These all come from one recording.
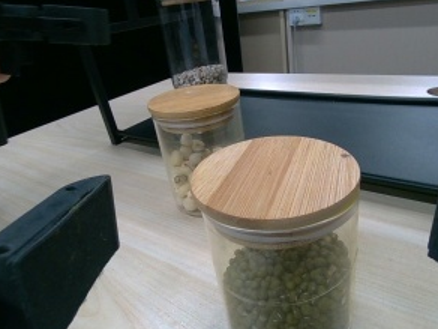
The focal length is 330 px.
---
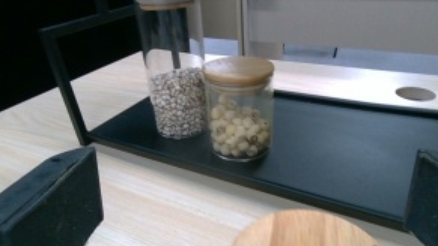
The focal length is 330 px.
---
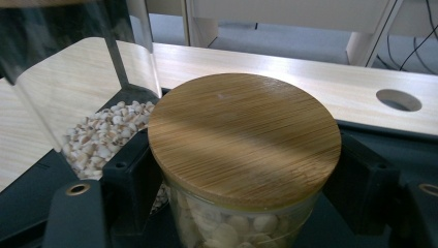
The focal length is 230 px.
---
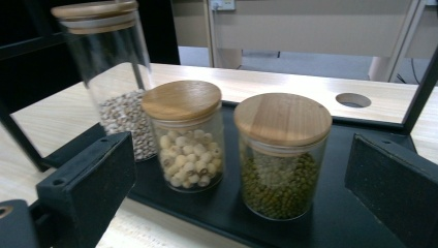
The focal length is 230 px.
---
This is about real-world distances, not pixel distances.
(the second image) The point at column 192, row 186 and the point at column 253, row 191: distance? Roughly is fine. Approx. 6 cm.
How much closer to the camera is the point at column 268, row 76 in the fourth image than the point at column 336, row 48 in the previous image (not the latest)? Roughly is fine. 154 cm.
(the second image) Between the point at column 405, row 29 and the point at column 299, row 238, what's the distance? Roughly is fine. Approx. 182 cm.
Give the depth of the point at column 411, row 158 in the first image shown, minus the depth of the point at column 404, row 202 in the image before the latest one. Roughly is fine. 23 cm.
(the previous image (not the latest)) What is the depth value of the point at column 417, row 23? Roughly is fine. Approx. 141 cm.
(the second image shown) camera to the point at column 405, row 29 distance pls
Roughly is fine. Approx. 166 cm.
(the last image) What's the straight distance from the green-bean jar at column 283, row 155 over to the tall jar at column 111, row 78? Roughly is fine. Approx. 18 cm.
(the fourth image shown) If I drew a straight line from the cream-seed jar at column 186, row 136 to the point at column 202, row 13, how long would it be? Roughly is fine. Approx. 184 cm.
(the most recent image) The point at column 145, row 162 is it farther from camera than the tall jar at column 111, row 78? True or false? True.
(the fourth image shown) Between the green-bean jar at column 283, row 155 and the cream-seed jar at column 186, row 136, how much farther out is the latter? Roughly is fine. Approx. 3 cm.
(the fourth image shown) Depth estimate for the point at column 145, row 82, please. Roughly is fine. Approx. 24 cm.
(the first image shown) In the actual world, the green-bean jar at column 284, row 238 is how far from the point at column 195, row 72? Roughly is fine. Approx. 29 cm.
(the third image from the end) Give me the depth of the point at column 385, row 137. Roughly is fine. Approx. 39 cm.
